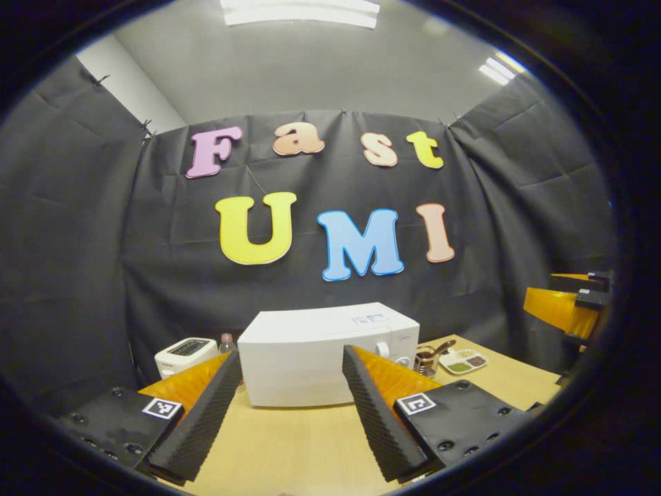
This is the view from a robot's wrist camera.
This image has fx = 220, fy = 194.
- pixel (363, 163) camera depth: 40.5 inches
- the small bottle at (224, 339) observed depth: 21.7 inches
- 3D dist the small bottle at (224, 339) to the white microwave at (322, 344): 12.7 inches
